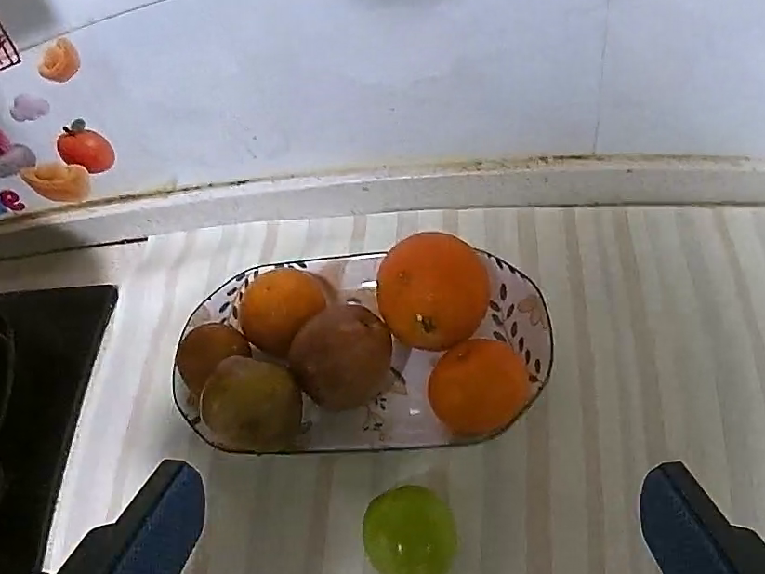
The displacement taking the large orange at (431,277) to the fruit plate at (395,420), expressed in the camera's left/right, up/down and forward/back, is 2.4 centimeters to the left, 9.6 centimeters down and 2.4 centimeters forward.
The large orange at (431,277) reaches the small glossy green round fruit at (411,542) after moving, by the camera's directions, 1.2 centimeters to the left, 15.0 centimeters down and 5.9 centimeters back.
